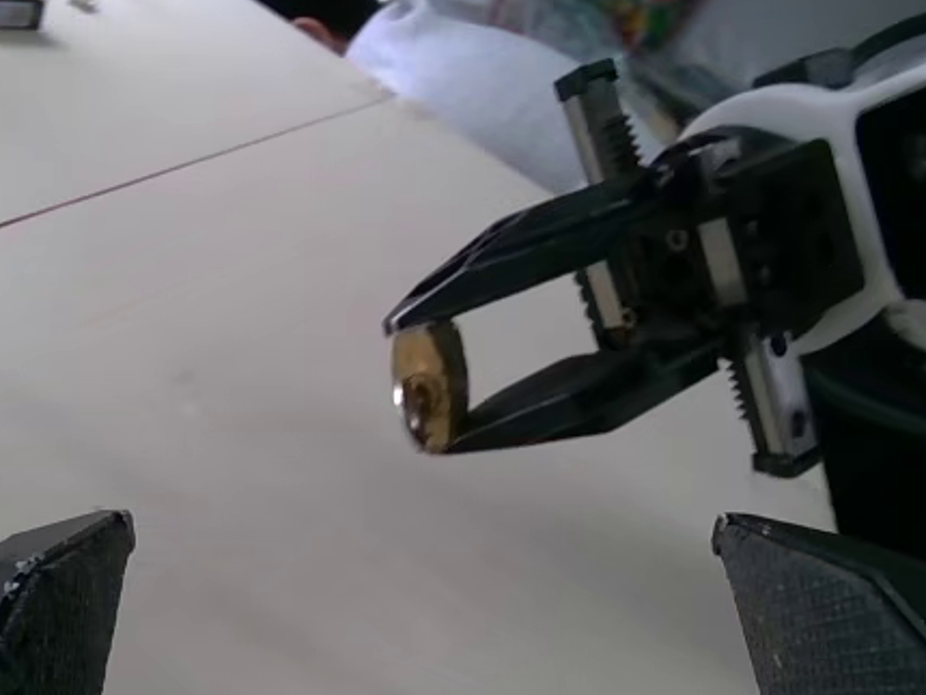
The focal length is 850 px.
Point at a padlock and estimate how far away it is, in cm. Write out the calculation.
Position in the image: (427, 386)
Endpoints: (426, 324), (435, 453)
Size in pixels = sqrt((435 - 426)^2 + (453 - 324)^2) = 129 px
Physical size: about 2.6 cm
Depth = focal length * physical size / size in pixels = 850 * 2.6 / 129 = 17.1 cm
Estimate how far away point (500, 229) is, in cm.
18.4
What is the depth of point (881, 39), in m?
0.210
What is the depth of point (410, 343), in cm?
16.9
